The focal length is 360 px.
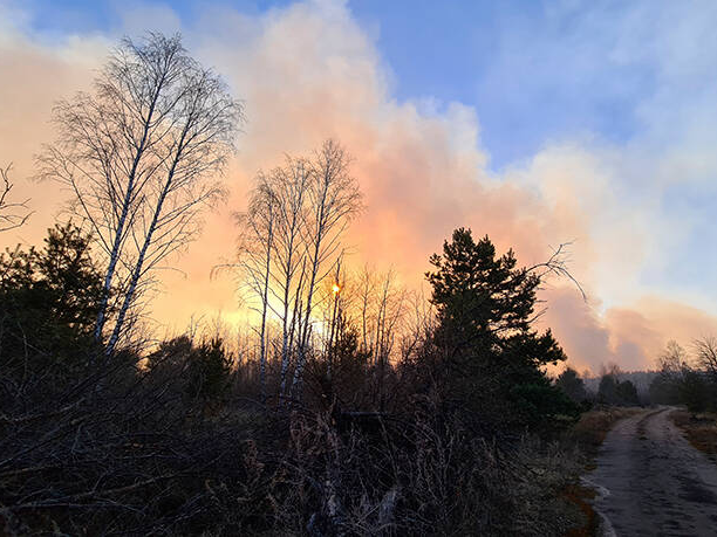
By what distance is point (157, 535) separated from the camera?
12.8 ft

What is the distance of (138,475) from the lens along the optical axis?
13.4ft

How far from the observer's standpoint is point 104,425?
412 cm

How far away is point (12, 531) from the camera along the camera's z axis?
7.99 feet

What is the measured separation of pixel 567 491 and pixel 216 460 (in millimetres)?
7748

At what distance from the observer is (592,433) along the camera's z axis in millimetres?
20328

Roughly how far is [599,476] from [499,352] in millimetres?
4592

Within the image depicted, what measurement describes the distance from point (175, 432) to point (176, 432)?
0.9 inches

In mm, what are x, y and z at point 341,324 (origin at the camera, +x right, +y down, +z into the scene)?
(-307, 1146, 7160)

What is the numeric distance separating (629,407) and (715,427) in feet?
118

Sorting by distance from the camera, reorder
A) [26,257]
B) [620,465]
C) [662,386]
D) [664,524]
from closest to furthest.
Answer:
[664,524], [26,257], [620,465], [662,386]

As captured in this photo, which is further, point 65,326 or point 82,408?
point 65,326

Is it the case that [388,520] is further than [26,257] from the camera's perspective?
No

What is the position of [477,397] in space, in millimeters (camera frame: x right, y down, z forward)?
(2101, 2267, 6099)

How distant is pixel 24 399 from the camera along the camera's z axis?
376cm

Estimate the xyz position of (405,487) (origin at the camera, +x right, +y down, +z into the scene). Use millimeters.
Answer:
(620, 2785, 4471)

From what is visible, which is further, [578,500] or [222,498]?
[578,500]

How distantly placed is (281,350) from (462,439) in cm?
1022

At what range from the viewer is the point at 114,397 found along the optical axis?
4.24 m

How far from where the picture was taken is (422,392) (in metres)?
5.91

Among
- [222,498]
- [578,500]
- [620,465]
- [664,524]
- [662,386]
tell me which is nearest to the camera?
[222,498]

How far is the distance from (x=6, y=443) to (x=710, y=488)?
13.1m

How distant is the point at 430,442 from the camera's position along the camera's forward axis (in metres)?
5.19
